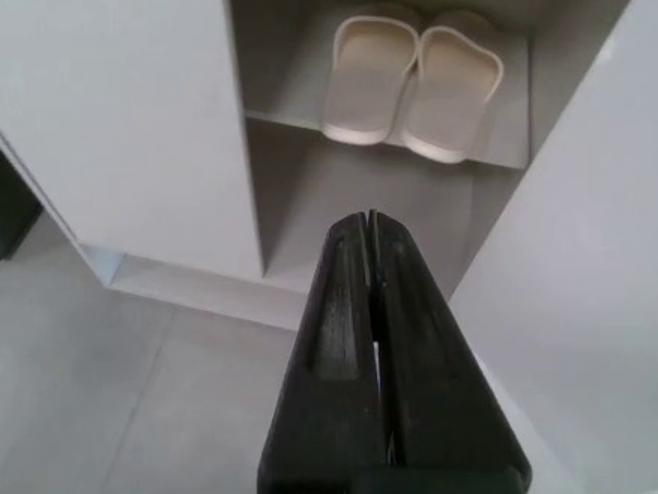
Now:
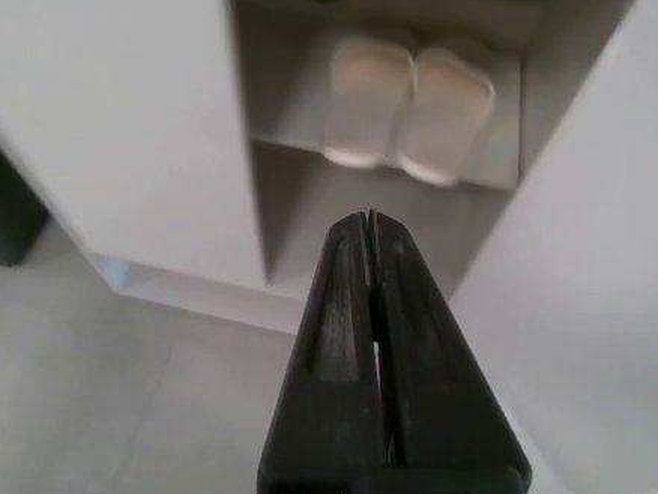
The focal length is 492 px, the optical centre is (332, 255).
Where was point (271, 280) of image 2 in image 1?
[268, 270]
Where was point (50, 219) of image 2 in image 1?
[42, 212]
